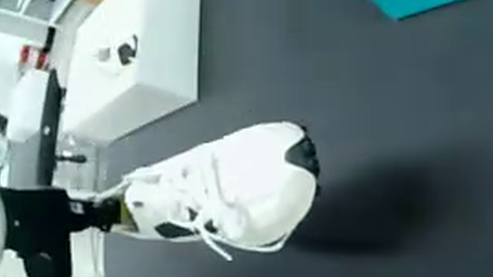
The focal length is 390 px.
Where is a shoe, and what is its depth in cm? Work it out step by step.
Location: (239, 191)
Opposite edges: (198, 146), (236, 249)
Size in the image = √((236 - 198)² + (249 - 146)²) = 110 px
Real size ≈ 10.0 cm
Depth = focal length · real size / size in the image = 390 · 10.0 / 110 = 35.5 cm
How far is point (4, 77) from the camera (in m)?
4.44
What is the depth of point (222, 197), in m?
0.33
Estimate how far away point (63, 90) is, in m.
1.78
